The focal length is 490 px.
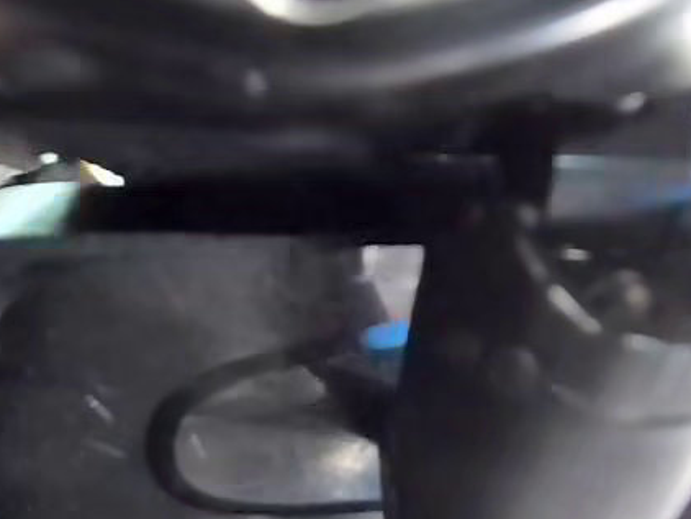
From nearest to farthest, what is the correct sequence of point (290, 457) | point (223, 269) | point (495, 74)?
1. point (495, 74)
2. point (223, 269)
3. point (290, 457)

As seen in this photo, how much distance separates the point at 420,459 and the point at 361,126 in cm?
4.6

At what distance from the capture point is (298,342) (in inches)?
4.17

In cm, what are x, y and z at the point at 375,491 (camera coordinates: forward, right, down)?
(12.8, 0.8, 6.3)

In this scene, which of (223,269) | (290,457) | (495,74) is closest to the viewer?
(495,74)

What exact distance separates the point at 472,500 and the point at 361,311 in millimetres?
49

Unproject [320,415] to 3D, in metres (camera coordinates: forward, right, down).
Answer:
(0.115, -0.006, 0.038)

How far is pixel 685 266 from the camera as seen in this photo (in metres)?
0.051

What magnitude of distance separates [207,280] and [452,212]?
5.5 cm

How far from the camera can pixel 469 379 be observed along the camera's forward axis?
0.189ft

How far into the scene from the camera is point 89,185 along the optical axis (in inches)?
2.53

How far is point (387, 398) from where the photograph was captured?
0.391 ft

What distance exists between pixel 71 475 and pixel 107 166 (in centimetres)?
8.3

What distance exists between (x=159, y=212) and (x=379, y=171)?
2.7 cm

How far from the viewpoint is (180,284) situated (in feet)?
0.310

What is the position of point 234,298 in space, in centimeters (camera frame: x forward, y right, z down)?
(9.8, -2.3, 0.8)

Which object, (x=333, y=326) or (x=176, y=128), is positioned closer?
(x=176, y=128)

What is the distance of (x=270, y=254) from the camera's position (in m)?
0.060

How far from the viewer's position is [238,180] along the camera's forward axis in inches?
2.39

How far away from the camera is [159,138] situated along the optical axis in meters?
0.054

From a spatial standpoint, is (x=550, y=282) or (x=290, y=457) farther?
(x=290, y=457)

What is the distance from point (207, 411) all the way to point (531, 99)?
0.090m

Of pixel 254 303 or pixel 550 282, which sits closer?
pixel 550 282
